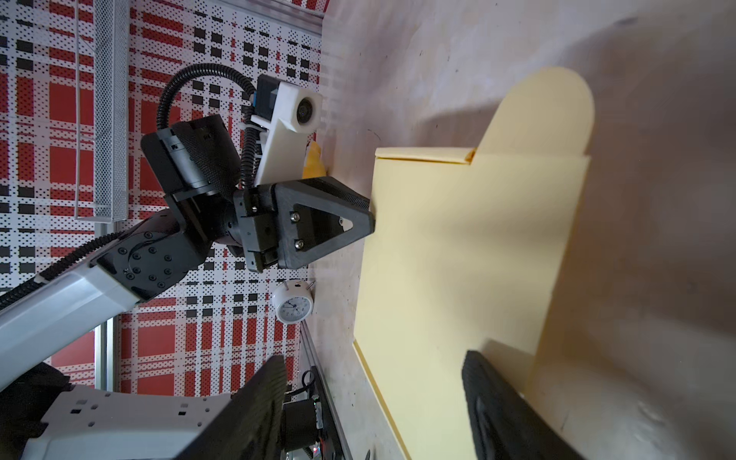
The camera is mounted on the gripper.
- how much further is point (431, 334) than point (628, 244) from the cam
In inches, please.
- The depth gap between point (628, 244) and the farther point (431, 334) is 1.7 in.
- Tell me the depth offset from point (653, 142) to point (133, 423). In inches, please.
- The depth offset of point (133, 423) relative to point (653, 142) is 8.8 in.
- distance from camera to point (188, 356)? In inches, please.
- Seen from the camera, point (188, 356) lies at a depth of 25.4 in.
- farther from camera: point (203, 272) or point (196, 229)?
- Comparing how far point (203, 272) and point (196, 229) are from the camera, the farther is point (203, 272).
